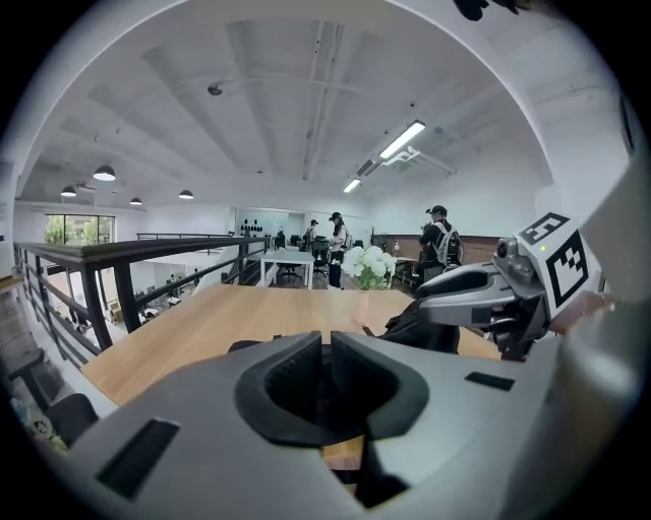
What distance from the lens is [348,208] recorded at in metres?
5.731

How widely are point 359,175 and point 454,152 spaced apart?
223.6cm

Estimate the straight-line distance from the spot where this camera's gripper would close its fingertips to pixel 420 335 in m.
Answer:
0.203

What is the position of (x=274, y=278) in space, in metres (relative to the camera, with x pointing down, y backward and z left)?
(0.459, -3.224, 1.134)

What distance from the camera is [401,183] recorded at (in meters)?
4.061

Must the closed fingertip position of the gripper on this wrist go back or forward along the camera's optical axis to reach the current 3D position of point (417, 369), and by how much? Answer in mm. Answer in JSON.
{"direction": "back", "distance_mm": 60}

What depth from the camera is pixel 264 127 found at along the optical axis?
2759mm

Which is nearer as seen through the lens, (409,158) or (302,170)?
(409,158)

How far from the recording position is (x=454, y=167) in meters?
2.381

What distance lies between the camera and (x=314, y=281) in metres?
3.741

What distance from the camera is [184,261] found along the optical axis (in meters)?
4.228

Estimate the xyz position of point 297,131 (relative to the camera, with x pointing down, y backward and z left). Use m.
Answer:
(-2.935, -2.928, 0.663)

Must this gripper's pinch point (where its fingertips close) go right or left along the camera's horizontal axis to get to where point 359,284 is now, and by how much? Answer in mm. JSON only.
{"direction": "right", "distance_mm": 107}

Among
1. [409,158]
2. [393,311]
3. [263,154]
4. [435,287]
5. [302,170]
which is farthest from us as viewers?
[302,170]

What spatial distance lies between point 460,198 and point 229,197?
21.923 ft

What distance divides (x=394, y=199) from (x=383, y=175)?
0.822 meters

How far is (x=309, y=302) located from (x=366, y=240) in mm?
5471

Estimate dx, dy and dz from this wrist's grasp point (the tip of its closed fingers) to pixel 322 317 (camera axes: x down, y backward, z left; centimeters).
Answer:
(18.1, -46.8, 2.1)

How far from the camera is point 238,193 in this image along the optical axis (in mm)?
4904

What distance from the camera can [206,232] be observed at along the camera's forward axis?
4587 millimetres

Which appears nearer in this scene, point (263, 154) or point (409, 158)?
point (409, 158)

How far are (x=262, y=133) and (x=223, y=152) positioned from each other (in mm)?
1614

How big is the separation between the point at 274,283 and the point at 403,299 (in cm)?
284.3

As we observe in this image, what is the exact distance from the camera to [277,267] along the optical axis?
3656mm

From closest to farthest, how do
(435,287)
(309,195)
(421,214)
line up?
1. (435,287)
2. (421,214)
3. (309,195)

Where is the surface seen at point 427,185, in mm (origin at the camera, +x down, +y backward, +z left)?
(-1782, -3152, -2487)

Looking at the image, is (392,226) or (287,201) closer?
(392,226)
